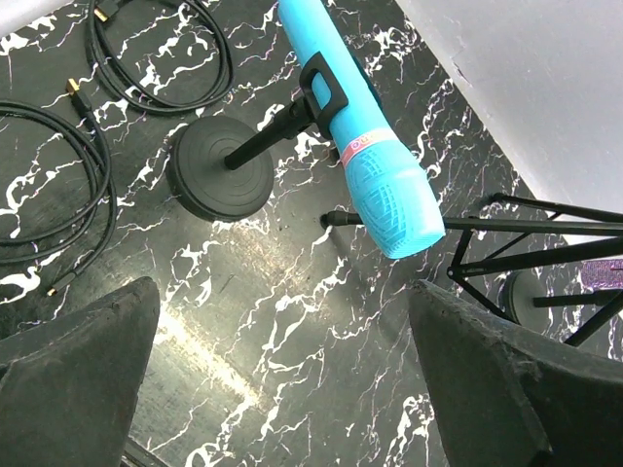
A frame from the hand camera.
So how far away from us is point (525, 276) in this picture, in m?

~0.708m

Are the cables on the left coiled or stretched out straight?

Loosely coiled

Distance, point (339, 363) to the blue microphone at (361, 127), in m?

~0.307m

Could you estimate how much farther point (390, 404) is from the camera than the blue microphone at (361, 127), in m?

~0.256m

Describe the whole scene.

A bright blue microphone is held in a black stand with a round base, on a dark surface with white marble-like veins. Black cables lie on the left, and black stand parts and a bit of something pink are on the right. Two dark gripper fingers reach in from the bottom corners.

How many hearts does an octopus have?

An octopus has three hearts.

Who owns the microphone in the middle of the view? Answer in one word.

Unknown

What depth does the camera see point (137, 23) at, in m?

~0.419m

